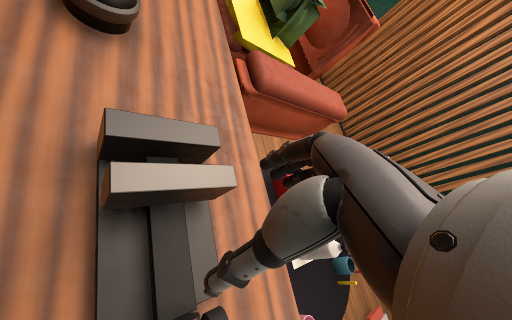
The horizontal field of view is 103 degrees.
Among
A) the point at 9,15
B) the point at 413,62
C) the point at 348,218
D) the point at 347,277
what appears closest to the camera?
the point at 348,218

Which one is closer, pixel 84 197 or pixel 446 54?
pixel 84 197

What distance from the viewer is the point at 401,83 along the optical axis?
2.660 metres

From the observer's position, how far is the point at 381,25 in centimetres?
291.3

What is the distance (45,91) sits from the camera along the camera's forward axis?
0.297 m

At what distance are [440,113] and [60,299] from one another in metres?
3.338

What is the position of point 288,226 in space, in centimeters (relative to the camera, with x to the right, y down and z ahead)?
(1.2, 2.5, 7.8)

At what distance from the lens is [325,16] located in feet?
5.340

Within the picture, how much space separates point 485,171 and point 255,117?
2.706m

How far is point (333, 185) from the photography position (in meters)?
0.075

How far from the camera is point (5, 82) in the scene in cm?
27.3

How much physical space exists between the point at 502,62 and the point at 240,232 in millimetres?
3164

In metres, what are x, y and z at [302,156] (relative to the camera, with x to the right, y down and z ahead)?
(0.030, -0.002, 0.131)

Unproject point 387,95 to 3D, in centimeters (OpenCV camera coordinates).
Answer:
(179.0, -87.8, 278.8)

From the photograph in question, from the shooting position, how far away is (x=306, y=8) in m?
1.343

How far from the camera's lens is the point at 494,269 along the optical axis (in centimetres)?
2.7

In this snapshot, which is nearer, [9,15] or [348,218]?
[348,218]

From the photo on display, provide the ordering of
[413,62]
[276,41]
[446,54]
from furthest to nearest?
[413,62] → [446,54] → [276,41]

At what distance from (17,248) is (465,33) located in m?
3.567

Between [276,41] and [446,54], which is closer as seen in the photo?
[276,41]

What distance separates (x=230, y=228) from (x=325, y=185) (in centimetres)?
35.0

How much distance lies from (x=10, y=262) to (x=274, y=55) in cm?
146.4

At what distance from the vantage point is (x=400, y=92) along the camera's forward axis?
2.664 meters
